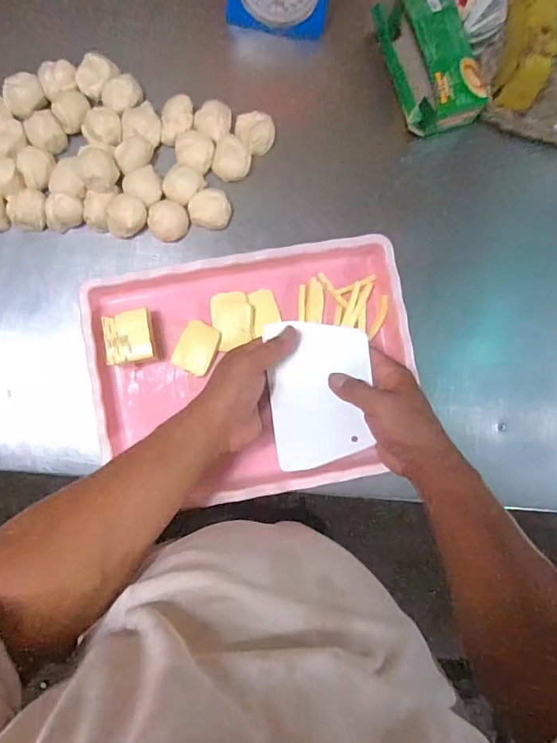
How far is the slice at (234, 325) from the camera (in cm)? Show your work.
Edges: (231, 291), (231, 350)
Physical span ≈ 7.0 cm
Apparent span = 350 − 291 = 59 px
Focal length ≈ 450 px
Depth = focal length × physical span ÷ apparent span = 450 × 7.0 ÷ 59 = 53.4 cm
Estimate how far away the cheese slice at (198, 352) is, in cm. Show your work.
Edges: (208, 324), (185, 371)
Physical span ≈ 6.2 cm
Apparent span = √((208 − 185)² + (371 − 324)²) = 52 px
Depth = focal length × physical span ÷ apparent span = 450 × 6.2 ÷ 52 = 53.7 cm
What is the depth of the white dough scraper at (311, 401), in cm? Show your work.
Edges: (312, 322), (312, 469)
Physical span ≈ 15.0 cm
Apparent span = 469 − 322 = 147 px
Depth = focal length × physical span ÷ apparent span = 450 × 15.0 ÷ 147 = 45.9 cm
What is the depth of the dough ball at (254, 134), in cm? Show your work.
Edges: (255, 110), (254, 156)
Physical span ≈ 5.6 cm
Apparent span = √((255 − 254)² + (156 − 110)²) = 46 px
Depth = focal length × physical span ÷ apparent span = 450 × 5.6 ÷ 46 = 54.8 cm
